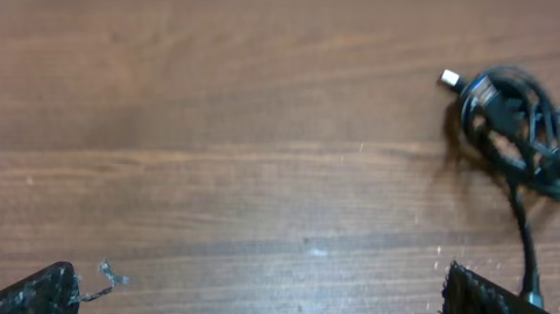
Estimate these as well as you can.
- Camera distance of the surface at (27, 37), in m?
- I'd say 0.314 m.
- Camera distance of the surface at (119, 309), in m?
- I'd say 0.210 m.
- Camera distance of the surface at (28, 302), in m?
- I'd say 0.074 m.
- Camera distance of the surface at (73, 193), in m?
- I'd say 0.244 m.
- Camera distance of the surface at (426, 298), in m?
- I'd say 0.232 m.
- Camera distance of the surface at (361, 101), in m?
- I'd say 0.311 m.
